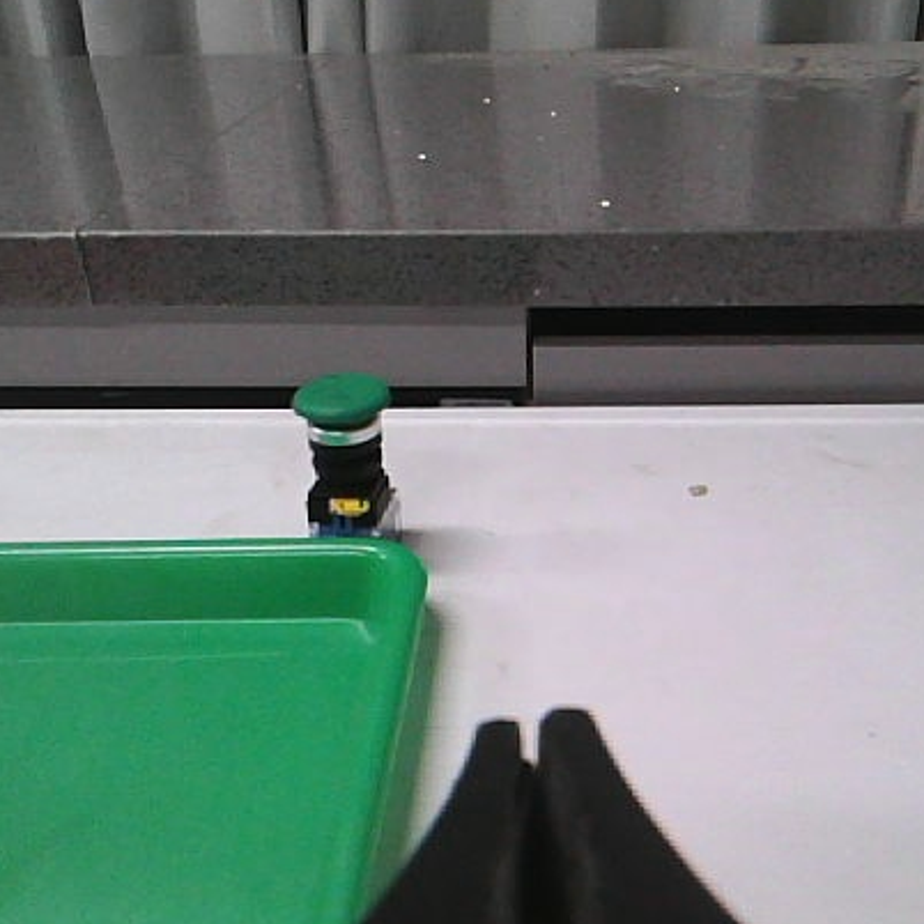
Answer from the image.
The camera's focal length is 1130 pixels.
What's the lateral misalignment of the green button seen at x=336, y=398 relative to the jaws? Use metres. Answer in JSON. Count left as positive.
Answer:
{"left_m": 0.079}
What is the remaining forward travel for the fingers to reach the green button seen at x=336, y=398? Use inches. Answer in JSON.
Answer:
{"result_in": 12.7}
